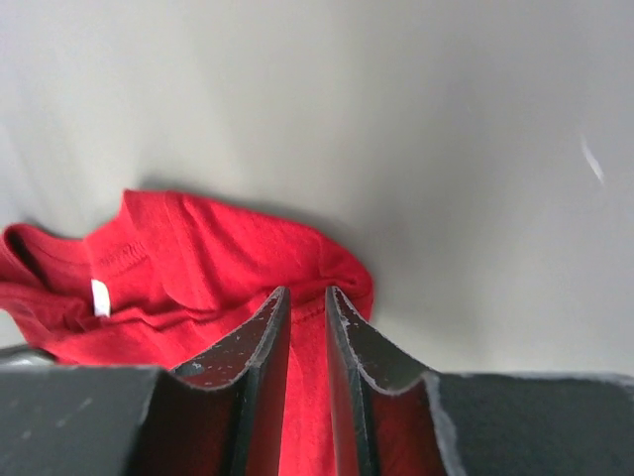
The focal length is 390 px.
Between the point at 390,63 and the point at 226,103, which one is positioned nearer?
the point at 390,63

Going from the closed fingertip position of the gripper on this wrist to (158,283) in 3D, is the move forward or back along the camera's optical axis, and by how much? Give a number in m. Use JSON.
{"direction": "forward", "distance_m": 0.055}

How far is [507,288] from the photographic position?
125 mm

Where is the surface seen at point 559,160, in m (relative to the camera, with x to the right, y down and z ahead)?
(0.069, -0.023, 0.109)

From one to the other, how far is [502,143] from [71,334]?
245 millimetres

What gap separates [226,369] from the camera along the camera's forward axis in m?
0.075

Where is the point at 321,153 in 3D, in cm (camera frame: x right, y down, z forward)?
(0.2, -3.3, 14.4)

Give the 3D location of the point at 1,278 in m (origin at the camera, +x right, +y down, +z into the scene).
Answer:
(-0.221, 0.026, 0.269)

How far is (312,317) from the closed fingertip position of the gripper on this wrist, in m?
0.015

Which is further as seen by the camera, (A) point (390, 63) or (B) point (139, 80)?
(B) point (139, 80)

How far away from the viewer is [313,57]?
0.444ft

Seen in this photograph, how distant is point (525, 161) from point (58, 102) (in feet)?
0.766

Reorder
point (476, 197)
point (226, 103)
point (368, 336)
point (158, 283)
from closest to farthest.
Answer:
point (368, 336) → point (476, 197) → point (226, 103) → point (158, 283)

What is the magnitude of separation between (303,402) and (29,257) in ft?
0.736

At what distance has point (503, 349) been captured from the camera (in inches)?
5.14

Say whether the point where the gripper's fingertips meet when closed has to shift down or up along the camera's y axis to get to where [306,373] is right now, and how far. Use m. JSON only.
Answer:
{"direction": "down", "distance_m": 0.036}

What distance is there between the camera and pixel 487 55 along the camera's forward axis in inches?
4.34

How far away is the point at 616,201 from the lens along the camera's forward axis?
0.105m

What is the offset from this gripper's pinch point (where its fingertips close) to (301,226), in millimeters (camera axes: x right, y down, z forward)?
(-2, -26, 2)

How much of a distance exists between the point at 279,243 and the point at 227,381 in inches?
3.74

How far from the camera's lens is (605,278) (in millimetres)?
111

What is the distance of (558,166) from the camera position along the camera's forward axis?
109 mm

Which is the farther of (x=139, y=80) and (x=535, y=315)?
(x=139, y=80)

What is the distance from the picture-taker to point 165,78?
170mm

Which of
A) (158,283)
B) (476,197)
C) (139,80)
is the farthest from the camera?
(158,283)

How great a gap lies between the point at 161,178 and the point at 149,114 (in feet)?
0.098

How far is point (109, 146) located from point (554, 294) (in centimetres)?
21.0
